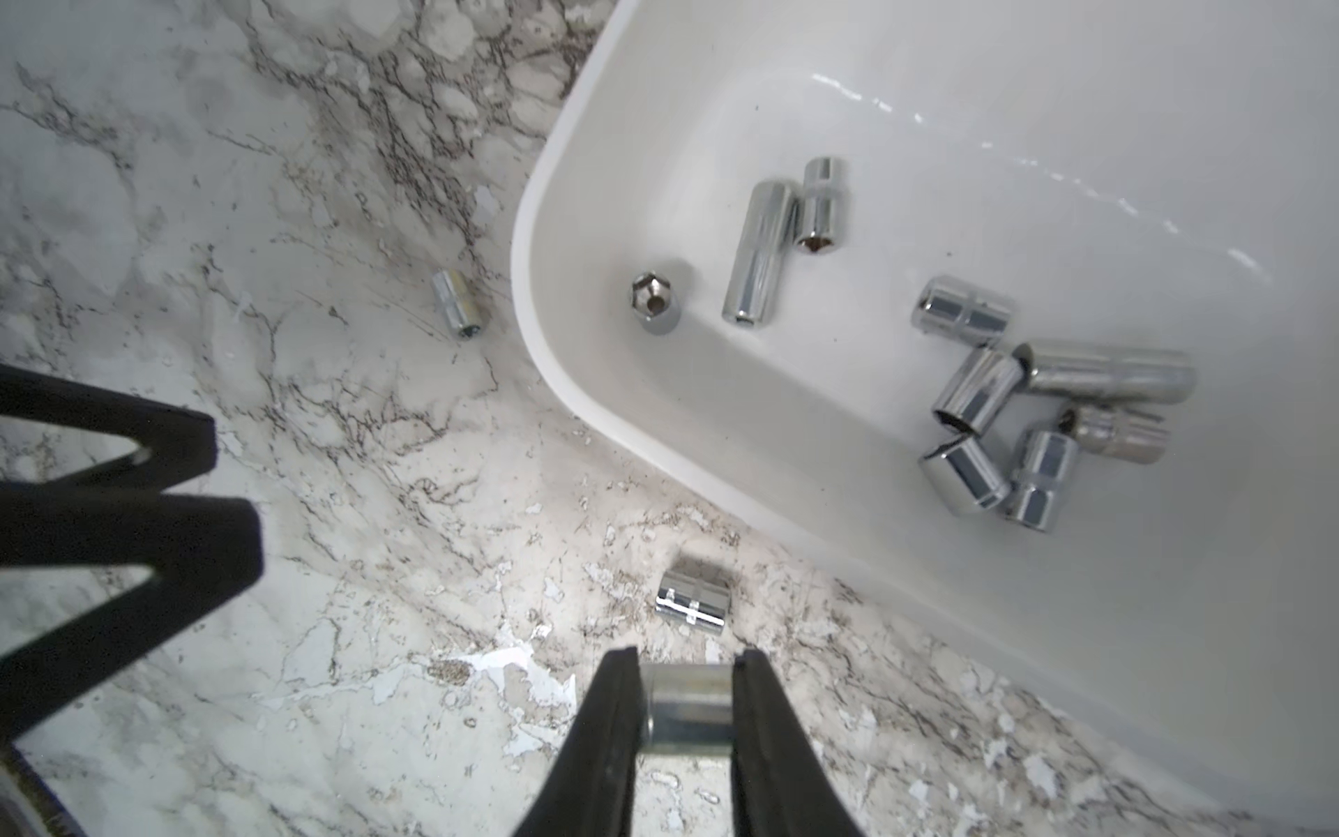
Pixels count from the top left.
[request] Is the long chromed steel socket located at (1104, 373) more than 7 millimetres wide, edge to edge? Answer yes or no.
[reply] yes
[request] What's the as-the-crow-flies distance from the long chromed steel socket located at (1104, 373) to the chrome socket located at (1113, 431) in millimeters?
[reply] approx. 18 millimetres
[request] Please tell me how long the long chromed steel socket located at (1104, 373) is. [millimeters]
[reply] approx. 55 millimetres
